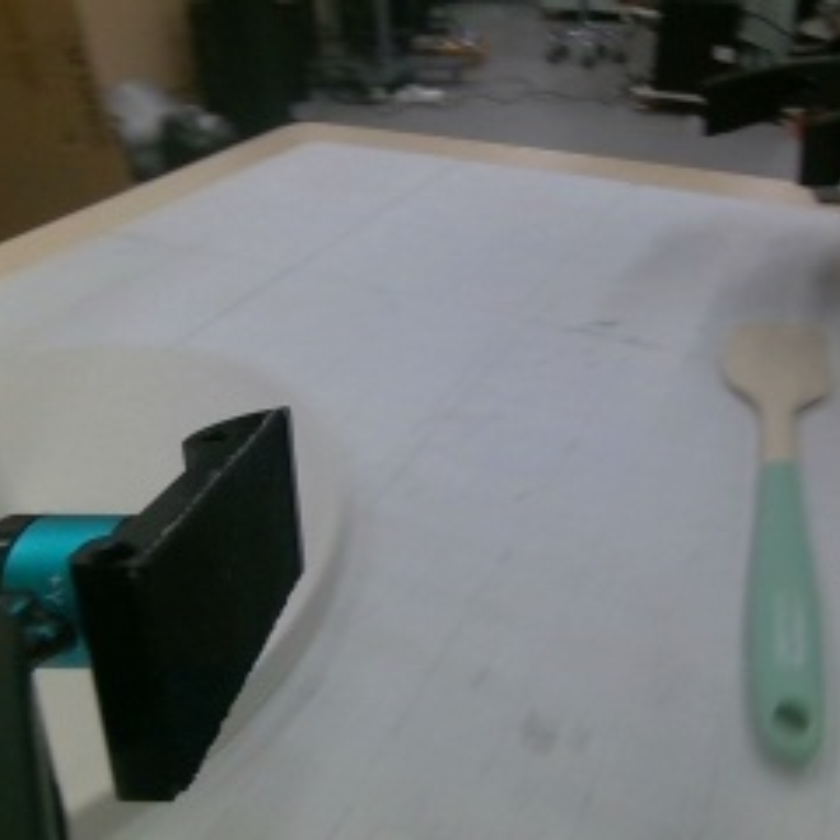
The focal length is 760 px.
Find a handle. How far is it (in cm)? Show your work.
Location: (785, 645)
Edges: (747, 614), (817, 610)
Size in pixels = √((817 - 747)² + (614 - 610)²) = 70 px
Physical size ≈ 1.8 cm
Depth = focal length · physical size / size in pixels = 760 · 1.8 / 70 = 19.5 cm
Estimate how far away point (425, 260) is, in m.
0.39
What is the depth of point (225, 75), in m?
2.79
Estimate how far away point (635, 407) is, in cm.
28.8
